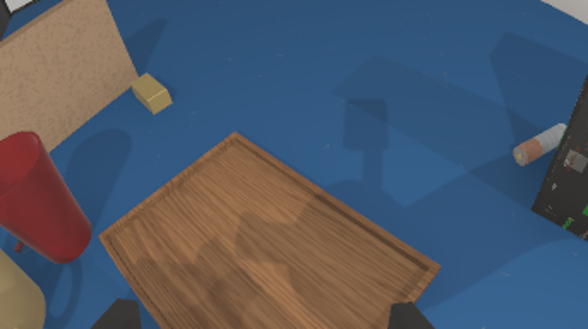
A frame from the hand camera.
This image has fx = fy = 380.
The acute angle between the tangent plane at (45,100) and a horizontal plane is 90 deg.
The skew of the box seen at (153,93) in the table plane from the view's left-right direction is 47 deg.
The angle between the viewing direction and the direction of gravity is 42 deg.
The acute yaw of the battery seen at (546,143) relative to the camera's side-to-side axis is 20 deg.
